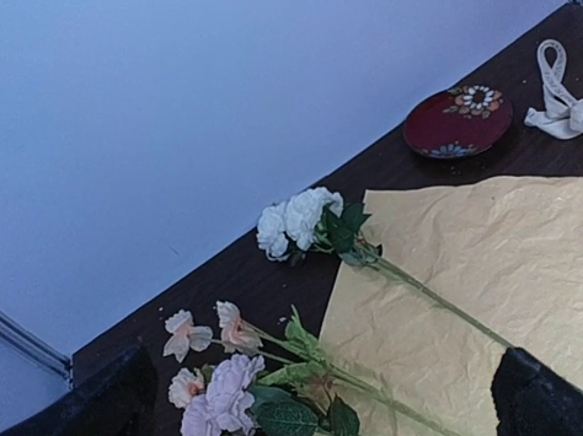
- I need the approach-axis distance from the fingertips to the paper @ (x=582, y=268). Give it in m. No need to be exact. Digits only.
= 0.20
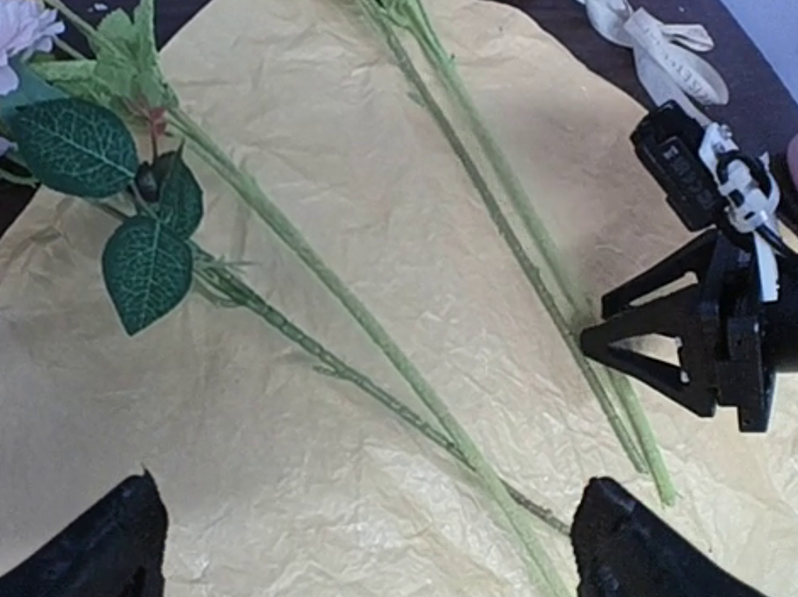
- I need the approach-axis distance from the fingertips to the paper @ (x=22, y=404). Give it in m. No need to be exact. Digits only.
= 0.08
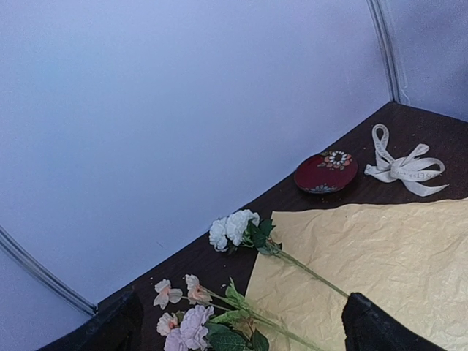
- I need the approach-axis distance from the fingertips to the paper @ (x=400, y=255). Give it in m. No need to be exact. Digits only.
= 0.19
